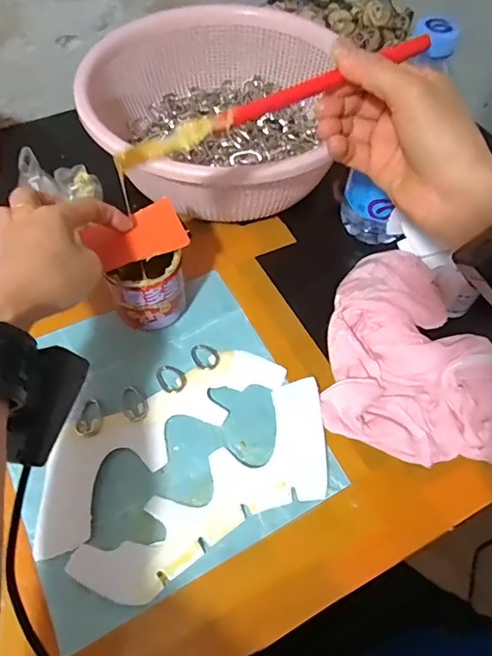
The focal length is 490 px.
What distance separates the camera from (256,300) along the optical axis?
0.449 metres

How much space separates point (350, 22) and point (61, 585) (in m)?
0.643

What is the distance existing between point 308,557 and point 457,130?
0.289 m

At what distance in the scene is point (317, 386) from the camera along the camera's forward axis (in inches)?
15.73

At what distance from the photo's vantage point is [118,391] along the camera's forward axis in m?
0.397

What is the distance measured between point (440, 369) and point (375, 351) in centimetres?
5.2

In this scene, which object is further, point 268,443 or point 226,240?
point 226,240

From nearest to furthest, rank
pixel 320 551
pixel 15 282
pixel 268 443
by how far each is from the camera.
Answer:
pixel 15 282
pixel 320 551
pixel 268 443

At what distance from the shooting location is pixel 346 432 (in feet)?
1.244

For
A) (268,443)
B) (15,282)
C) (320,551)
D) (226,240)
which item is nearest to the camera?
(15,282)

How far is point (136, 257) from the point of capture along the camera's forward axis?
38.4 cm

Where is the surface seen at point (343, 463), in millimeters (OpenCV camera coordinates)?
(75, 103, 372)

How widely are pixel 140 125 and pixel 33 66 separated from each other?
5.29 inches

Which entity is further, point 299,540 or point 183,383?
point 183,383

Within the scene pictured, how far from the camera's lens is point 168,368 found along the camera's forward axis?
1.343 feet

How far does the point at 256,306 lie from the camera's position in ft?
1.458

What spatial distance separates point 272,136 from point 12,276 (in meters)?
0.392

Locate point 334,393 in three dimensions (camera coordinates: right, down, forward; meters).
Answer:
(0.071, 0.053, 0.392)

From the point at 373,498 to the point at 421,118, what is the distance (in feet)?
0.849

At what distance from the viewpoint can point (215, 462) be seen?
0.367m

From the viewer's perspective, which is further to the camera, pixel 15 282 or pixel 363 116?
pixel 363 116

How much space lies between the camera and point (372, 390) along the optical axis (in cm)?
38.2

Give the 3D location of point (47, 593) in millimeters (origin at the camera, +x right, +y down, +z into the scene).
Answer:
(-130, 174, 319)
